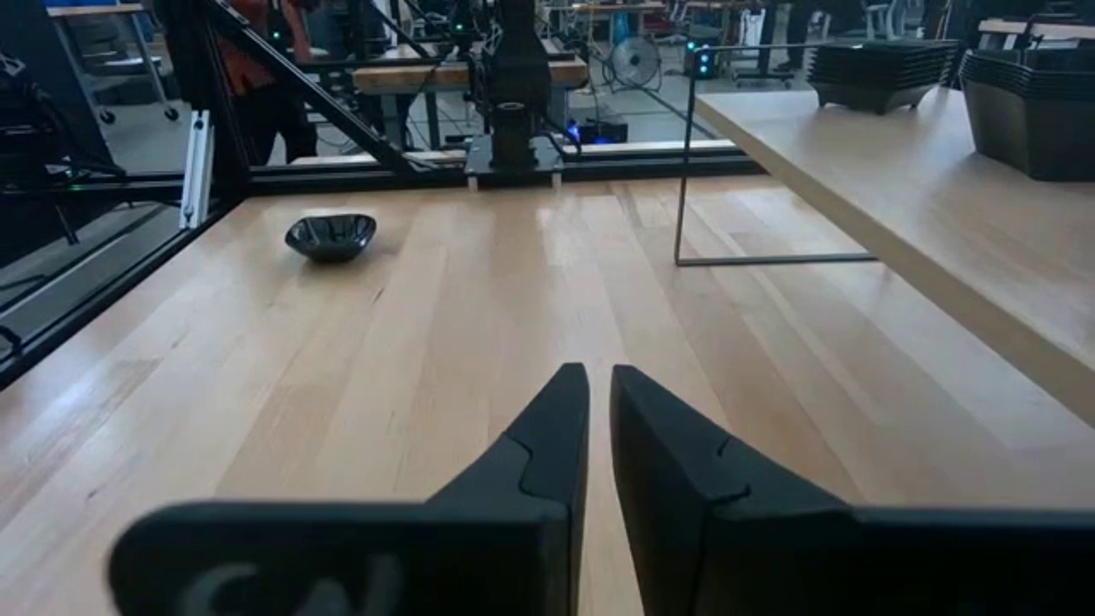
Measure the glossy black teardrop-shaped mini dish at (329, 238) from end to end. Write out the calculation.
Actual span ≈ 8.3 cm
Edge pixels: (286, 238), (370, 238)
Span in the image = 370 - 286 = 84 px
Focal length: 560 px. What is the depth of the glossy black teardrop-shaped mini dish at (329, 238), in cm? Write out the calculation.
Depth = focal length × actual span / span in the image = 560 × 8.3 / 84 = 55.3 cm
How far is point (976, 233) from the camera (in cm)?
24.5
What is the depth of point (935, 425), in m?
0.331
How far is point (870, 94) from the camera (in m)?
0.473
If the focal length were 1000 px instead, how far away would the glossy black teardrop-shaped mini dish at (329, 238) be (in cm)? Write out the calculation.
Depth = focal length × actual span / span in the image = 1000 × 8.3 / 84 = 98.8 cm
